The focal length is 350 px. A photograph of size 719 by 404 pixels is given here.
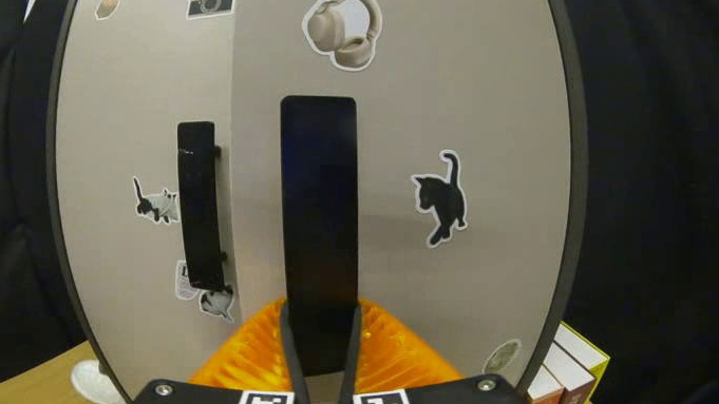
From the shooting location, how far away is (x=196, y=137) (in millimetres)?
217

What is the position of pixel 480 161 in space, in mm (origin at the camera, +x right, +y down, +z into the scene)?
(79, -27, 207)

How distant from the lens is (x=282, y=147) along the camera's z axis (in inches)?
6.67

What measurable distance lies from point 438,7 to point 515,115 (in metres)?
0.098

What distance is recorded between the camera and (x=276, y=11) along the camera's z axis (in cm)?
16.0

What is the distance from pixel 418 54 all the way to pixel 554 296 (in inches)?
9.71

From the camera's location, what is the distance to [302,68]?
0.558 feet

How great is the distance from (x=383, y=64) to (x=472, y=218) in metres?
0.123

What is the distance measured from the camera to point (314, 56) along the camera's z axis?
17.1 centimetres

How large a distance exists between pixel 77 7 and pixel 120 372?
52.1 centimetres

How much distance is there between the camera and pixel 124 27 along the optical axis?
22.9 cm

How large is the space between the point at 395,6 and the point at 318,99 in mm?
89

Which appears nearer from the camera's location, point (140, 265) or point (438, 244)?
point (438, 244)

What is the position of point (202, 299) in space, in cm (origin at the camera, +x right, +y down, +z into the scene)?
(-14.1, 10.9, 28.0)

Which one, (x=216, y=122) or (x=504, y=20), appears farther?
(x=216, y=122)

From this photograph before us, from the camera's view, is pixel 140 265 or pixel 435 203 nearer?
pixel 435 203

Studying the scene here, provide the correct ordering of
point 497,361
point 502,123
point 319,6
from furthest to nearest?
point 497,361 > point 502,123 > point 319,6

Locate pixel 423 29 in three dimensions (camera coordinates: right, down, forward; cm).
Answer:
(4.4, -12.2, 18.5)

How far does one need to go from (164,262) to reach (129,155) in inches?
4.60

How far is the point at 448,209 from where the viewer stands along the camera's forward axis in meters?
0.207

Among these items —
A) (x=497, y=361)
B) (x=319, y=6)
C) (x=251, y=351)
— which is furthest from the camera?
(x=497, y=361)

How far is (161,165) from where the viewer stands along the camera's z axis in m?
0.256

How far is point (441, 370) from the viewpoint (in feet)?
0.319
